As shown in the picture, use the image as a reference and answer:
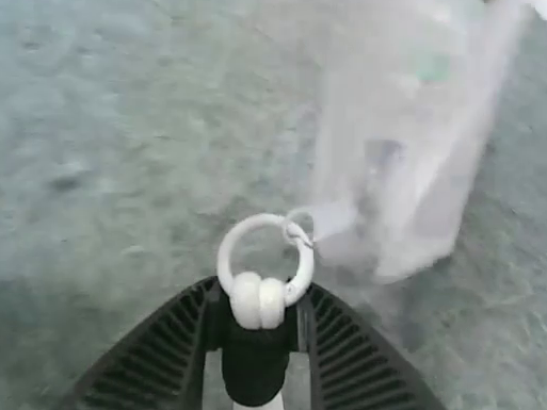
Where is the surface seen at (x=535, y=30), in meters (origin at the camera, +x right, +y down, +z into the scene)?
(0.238, -0.159, 0.426)

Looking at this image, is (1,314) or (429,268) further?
(429,268)

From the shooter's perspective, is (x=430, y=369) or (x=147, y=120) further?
(x=147, y=120)

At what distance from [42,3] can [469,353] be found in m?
0.335

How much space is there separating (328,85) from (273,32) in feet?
0.192

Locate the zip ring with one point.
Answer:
(258, 249)

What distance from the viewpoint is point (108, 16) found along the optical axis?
321 mm

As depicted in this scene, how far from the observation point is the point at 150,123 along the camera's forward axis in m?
0.289

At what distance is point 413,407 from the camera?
0.082m

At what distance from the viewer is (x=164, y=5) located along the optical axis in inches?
13.32

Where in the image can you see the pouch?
[418, 148]

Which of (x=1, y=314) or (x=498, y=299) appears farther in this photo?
(x=498, y=299)

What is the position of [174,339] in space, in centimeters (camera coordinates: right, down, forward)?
(-2.0, 2.8, 10.0)

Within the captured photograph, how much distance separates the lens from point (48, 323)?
0.742 feet

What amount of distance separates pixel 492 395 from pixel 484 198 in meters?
0.124

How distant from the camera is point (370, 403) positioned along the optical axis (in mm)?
85

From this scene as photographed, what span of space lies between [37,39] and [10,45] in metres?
0.016

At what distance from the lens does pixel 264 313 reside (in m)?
0.117

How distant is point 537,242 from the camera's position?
0.309 meters
